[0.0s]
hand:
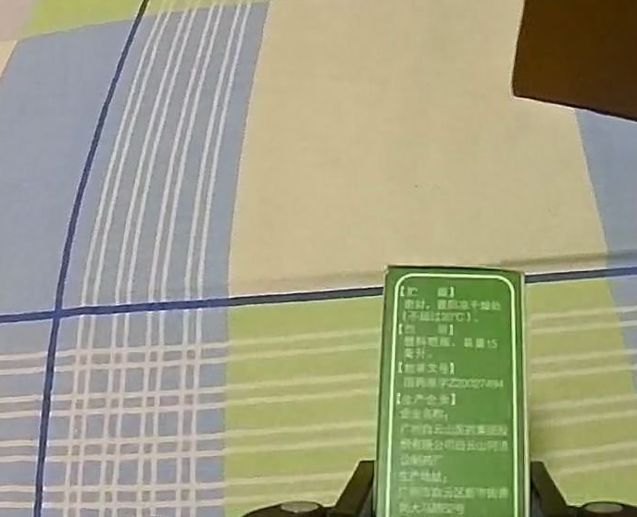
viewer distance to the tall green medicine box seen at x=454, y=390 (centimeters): 13
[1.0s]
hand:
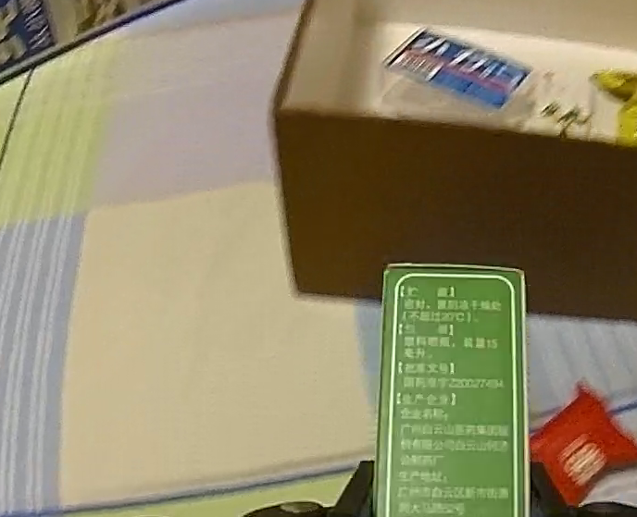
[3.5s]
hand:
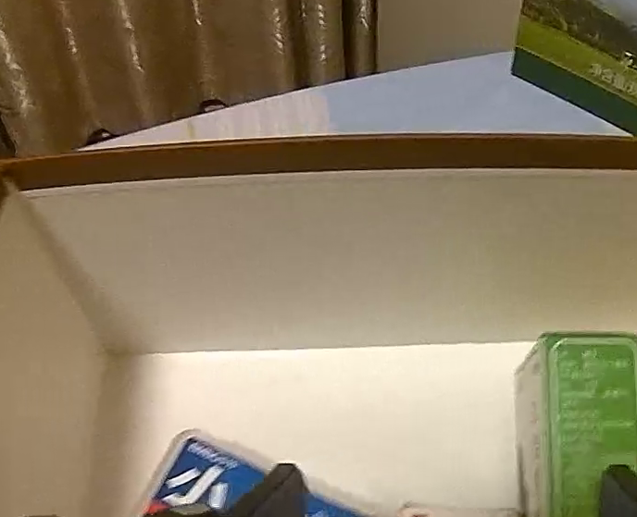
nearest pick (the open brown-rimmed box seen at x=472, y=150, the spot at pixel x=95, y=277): open brown-rimmed box seen at x=472, y=150
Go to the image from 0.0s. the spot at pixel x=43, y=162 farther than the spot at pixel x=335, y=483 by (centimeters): 9
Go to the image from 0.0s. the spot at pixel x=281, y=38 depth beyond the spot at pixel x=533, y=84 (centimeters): 4
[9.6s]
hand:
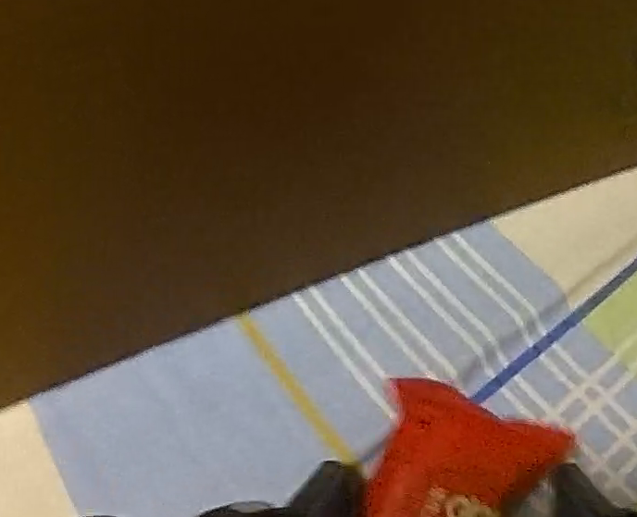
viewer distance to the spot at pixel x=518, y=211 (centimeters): 20
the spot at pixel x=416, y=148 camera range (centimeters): 16
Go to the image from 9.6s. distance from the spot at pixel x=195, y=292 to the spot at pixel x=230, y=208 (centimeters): 3
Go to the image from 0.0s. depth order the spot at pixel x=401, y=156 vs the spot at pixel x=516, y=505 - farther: spot at pixel x=401, y=156
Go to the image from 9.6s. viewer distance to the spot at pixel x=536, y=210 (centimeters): 20
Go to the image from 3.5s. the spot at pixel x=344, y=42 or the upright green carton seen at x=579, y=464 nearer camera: upright green carton seen at x=579, y=464
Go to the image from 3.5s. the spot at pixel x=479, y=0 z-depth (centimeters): 83
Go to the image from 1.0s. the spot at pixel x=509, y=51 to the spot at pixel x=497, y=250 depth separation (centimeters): 17
